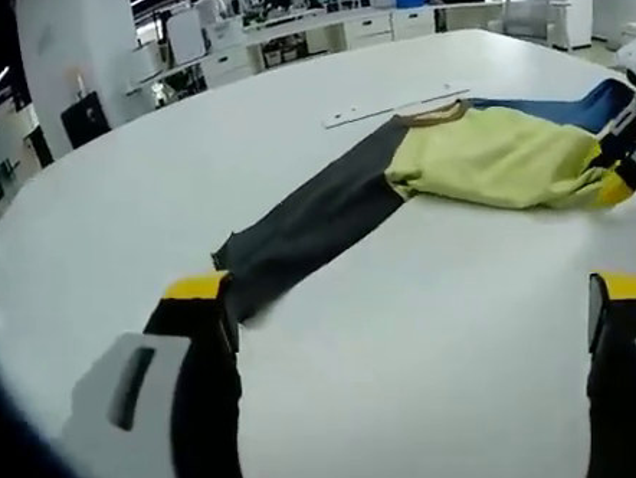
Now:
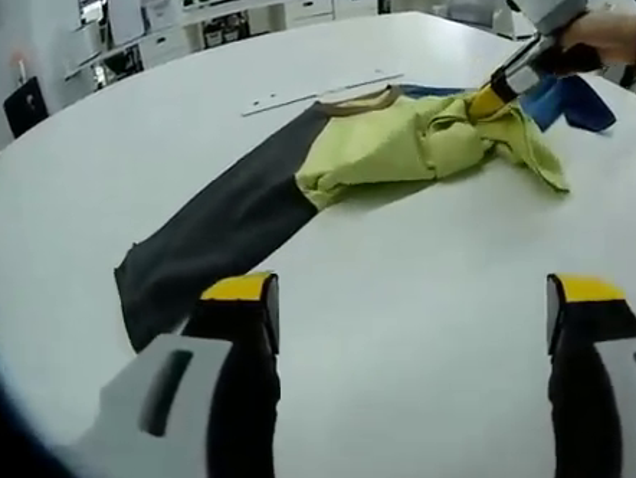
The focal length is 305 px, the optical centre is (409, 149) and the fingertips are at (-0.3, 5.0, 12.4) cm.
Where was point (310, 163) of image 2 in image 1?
[395, 165]
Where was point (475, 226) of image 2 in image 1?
[539, 224]
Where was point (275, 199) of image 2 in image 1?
[363, 197]
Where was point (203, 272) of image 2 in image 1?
[304, 256]
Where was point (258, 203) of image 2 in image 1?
[350, 200]
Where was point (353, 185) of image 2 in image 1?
[432, 185]
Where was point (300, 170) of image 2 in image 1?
[387, 170]
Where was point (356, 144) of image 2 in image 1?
[433, 151]
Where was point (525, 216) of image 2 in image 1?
[582, 216]
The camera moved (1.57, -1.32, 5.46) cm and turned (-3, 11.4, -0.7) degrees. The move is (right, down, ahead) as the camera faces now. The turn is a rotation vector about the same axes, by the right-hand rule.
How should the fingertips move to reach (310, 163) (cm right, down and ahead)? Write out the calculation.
Same point in image 1: (395, 165)
Lens distortion: too large to triangulate
Estimated depth ≈ 30.8 cm
Right of the camera ≈ -10.4 cm
Down from the camera ≈ 1.5 cm
From the fingertips = (right, down, depth) - fingertips = (-10.4, 1.5, 30.8) - (-0.3, 5.0, 12.4) = (-10.1, -3.5, 18.4) cm
If I closed now, would that point be between the fingertips? no
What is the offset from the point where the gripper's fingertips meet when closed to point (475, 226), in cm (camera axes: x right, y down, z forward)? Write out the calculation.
Same point in image 1: (539, 224)
Lens distortion: too large to triangulate
Estimated depth ≈ 25.5 cm
Right of the camera ≈ 5.8 cm
Down from the camera ≈ 6.7 cm
From the fingertips = (right, down, depth) - fingertips = (5.8, 6.7, 25.5) - (-0.3, 5.0, 12.4) = (6.1, 1.7, 13.1) cm
If I closed now, would that point be between the fingertips? no
